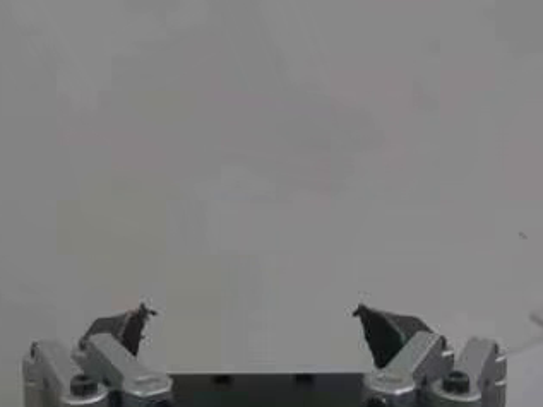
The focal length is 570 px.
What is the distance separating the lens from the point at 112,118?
588 millimetres

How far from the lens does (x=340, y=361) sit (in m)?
0.670

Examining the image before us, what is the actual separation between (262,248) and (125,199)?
162 millimetres

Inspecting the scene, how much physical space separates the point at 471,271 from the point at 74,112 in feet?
1.584

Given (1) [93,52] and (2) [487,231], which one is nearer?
(1) [93,52]

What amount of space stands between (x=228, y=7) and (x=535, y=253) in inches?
17.73

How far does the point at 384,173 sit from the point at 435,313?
0.582 feet

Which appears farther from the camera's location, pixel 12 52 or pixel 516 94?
pixel 516 94

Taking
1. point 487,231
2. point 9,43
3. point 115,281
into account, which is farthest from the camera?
point 487,231

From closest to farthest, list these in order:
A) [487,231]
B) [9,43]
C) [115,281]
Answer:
[9,43]
[115,281]
[487,231]

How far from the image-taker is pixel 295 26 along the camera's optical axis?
1.979 ft

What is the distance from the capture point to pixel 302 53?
0.608 metres

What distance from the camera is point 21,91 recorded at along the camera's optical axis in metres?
0.569

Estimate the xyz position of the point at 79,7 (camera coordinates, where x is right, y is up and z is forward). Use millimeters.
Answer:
(-200, 204, 565)

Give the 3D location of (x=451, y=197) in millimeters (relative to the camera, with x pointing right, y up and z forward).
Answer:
(202, 7, 659)

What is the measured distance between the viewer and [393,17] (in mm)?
618

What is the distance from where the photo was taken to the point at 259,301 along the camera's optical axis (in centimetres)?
64.5

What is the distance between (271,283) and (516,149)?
1.040 ft

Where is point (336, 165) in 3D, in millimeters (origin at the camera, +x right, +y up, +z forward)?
(70, 43, 633)

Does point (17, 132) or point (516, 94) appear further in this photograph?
point (516, 94)

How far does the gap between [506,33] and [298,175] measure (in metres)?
0.278

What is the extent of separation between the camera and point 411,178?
64.9 centimetres

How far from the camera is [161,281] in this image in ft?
2.049
